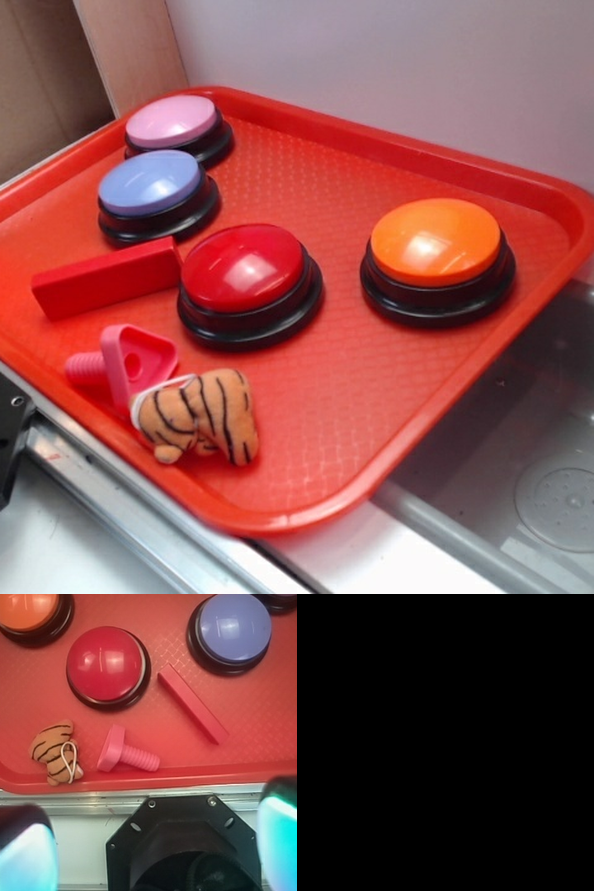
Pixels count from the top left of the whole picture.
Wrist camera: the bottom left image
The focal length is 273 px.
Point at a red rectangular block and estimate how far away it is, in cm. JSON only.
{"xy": [192, 705], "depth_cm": 25.8}
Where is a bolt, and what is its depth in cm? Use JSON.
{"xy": [125, 752], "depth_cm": 25.7}
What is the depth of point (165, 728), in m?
0.285
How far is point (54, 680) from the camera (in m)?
0.282
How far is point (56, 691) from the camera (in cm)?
28.1
